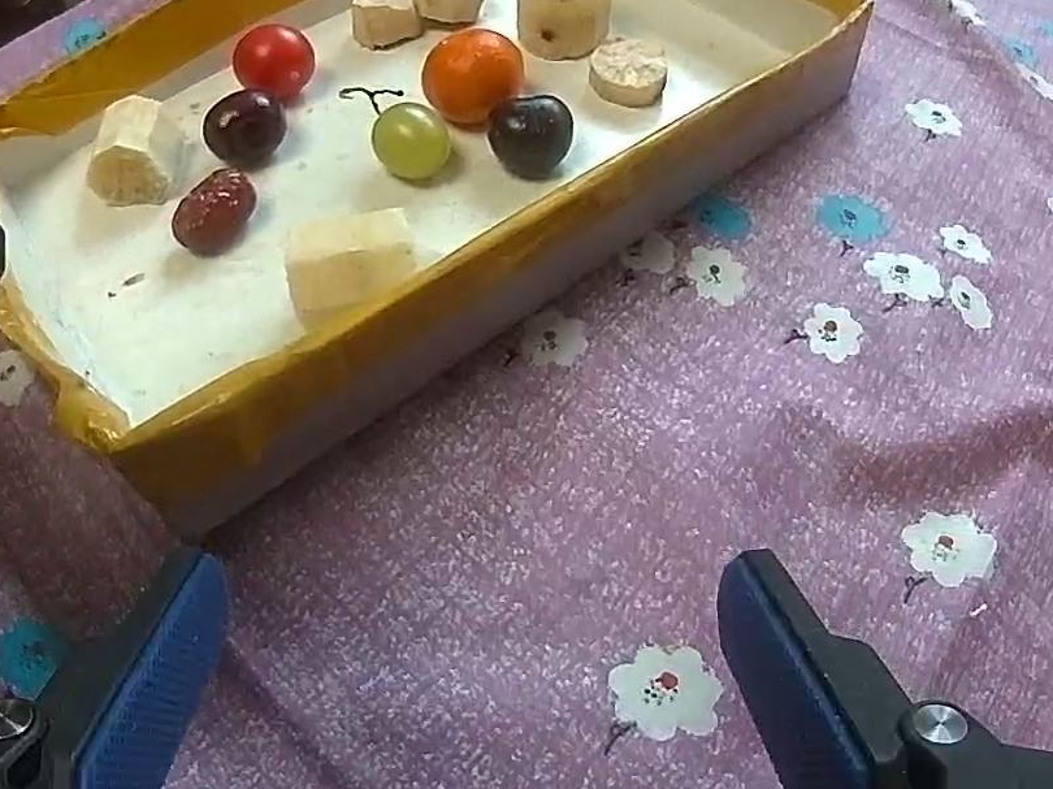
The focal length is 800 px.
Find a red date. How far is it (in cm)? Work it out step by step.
Location: (213, 209)
Edge pixels: (182, 246), (249, 179)
Apparent size = √((249 − 182)² + (246 − 179)²) = 95 px
Actual size ≈ 3.0 cm
Distance from the camera = focal length × actual size / apparent size = 800 × 3.0 / 95 = 25.3 cm
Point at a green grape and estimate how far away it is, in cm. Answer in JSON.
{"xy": [408, 134], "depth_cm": 24.9}
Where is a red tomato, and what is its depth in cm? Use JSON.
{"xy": [272, 57], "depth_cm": 27.5}
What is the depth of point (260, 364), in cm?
16.0
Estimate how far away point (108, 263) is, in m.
0.247
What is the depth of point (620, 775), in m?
0.151
